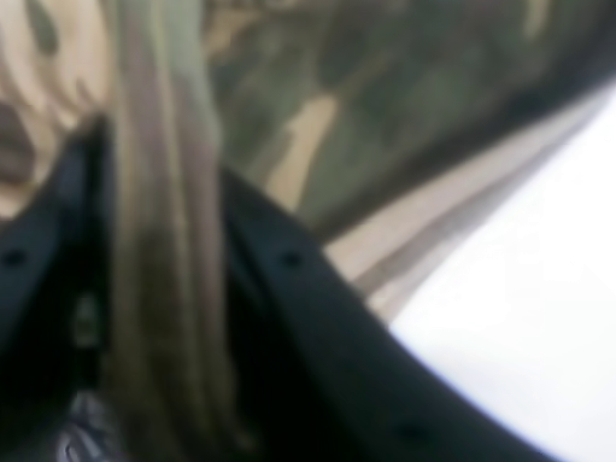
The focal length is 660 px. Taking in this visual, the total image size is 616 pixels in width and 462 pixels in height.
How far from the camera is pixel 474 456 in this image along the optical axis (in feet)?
0.200

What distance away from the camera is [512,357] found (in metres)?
0.188

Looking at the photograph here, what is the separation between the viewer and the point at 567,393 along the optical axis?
7.38 inches

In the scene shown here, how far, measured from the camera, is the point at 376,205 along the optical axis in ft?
0.505

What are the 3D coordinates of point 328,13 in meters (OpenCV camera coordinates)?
(0.004, -0.050, 0.154)

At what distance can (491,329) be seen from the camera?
0.188 metres

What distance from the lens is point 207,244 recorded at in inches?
3.70

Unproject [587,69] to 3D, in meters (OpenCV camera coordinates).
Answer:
(0.059, -0.036, 0.161)

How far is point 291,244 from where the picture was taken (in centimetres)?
8.9

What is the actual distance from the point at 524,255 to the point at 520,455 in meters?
0.129

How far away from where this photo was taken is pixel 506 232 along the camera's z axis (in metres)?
0.185

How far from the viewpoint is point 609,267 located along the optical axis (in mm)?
183

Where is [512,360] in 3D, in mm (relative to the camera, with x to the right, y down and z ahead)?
(50, 33, 188)
